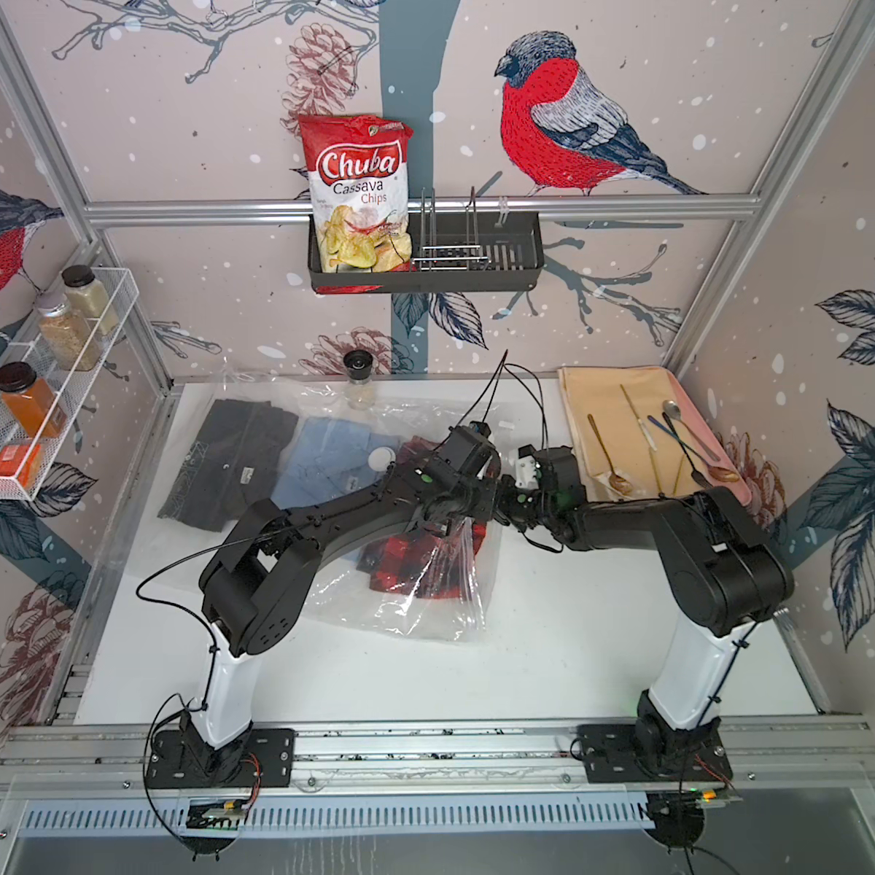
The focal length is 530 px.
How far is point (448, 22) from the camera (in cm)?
77.7
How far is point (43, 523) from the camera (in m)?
0.866
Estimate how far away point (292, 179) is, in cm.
93.5
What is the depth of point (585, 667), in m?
0.830
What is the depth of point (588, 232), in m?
1.034
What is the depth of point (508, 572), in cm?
92.9
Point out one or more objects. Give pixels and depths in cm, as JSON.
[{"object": "spice jar silver lid", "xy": [69, 343], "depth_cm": 77.5}, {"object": "red cassava chips bag", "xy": [358, 165], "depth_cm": 83.1}, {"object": "spice jar black lid", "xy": [86, 295], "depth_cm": 82.0}, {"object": "gold spoon", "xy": [591, 426], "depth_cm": 114.2}, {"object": "orange spice jar", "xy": [28, 397], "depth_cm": 67.3}, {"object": "silver spoon", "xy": [671, 410], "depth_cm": 115.4}]
